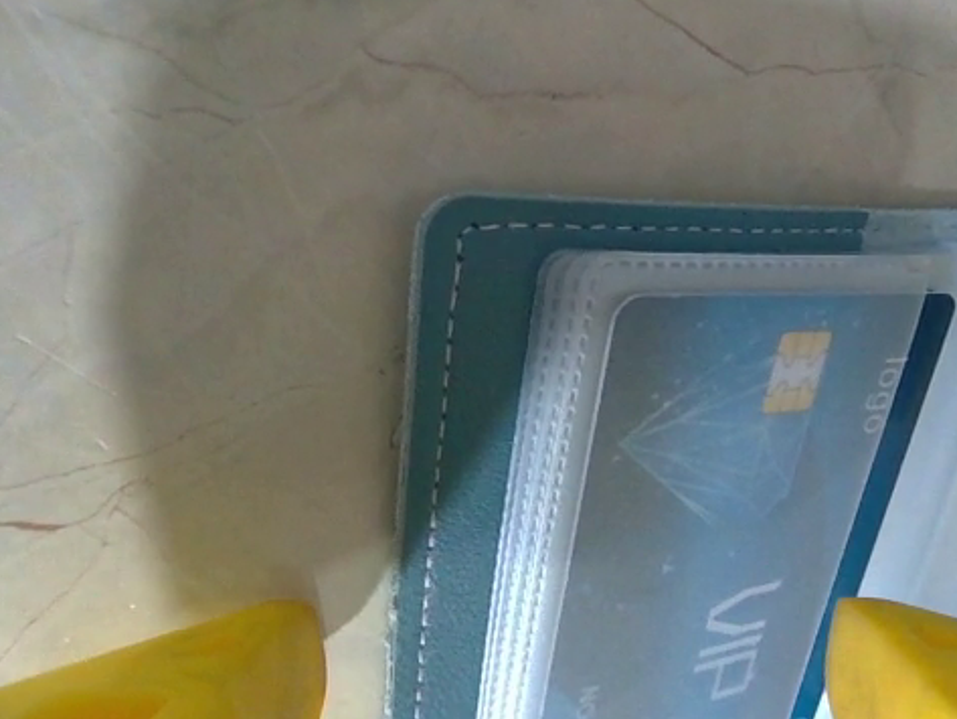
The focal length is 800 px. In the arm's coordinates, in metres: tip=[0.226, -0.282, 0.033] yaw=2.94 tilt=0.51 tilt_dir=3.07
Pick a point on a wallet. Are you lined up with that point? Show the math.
Wallet: at (697, 424)
Spot straight below the gripper: (551, 612)
Offset right in the image ≈ 0.018 m
Offset up in the image ≈ 0.022 m
Image right, in the arm's axes = (cos(yaw), sin(yaw)) = (cos(2.94), sin(2.94)) = (-0.980, 0.200)
Image up, in the arm's axes = (-sin(yaw), cos(yaw)) = (-0.200, -0.980)
Move = offset right * image right + offset up * image up = 0.018 * (-0.980, 0.200) + 0.022 * (-0.200, -0.980) = (-0.022, -0.018) m
Target = tip + move = (0.226, -0.282) + (-0.022, -0.018) = (0.204, -0.300) m
Length of the move = sqrt((-0.022)^2 + (-0.018)^2) = 0.028 m
Lined up (within 0.02 m)? 0.028 >= 0.02, so no
